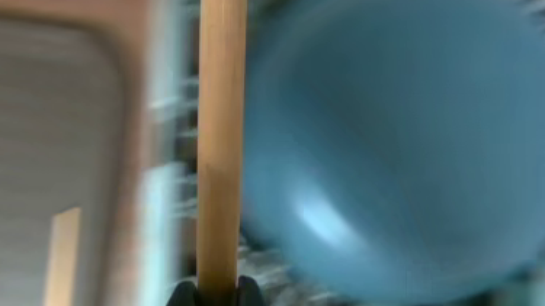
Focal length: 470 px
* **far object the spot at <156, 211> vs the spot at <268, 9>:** The spot at <268, 9>
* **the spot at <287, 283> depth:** 31.7 centimetres
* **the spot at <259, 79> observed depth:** 24.1 centimetres
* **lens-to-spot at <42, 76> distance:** 30.1 centimetres
